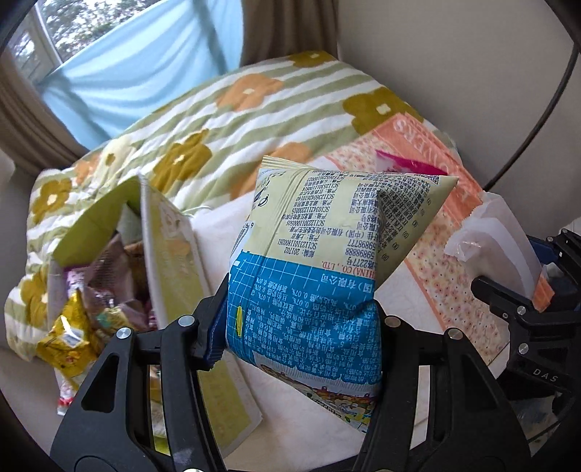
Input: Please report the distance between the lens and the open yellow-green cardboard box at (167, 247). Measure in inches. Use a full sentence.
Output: From where the picture was taken, the open yellow-green cardboard box at (167, 247) is about 8.0 inches away.
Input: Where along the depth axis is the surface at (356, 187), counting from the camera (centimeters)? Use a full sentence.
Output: The camera is separated from the surface at (356, 187) by 6.9 centimeters.
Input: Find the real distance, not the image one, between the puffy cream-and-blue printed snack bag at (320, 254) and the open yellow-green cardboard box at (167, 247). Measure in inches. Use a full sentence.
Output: Measured point to point, the puffy cream-and-blue printed snack bag at (320, 254) and the open yellow-green cardboard box at (167, 247) are 7.5 inches apart.
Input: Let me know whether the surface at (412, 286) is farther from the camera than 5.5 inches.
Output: yes
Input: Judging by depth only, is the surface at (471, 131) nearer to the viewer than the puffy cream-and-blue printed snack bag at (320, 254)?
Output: no
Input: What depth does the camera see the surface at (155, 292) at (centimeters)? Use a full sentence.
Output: The distance between the lens and the surface at (155, 292) is 15.0 centimeters.
